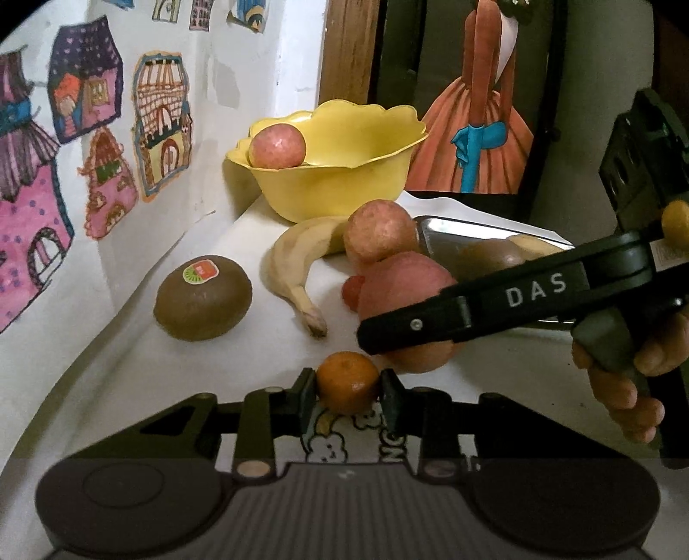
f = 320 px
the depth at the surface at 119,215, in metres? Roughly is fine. 0.14 m.
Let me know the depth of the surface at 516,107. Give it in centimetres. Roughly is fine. 79 cm.
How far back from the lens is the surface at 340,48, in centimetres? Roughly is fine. 37 cm.
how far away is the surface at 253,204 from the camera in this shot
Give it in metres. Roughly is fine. 0.38 m.
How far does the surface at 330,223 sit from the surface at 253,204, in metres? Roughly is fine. 0.15 m.
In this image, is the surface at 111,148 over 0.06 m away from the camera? Yes.
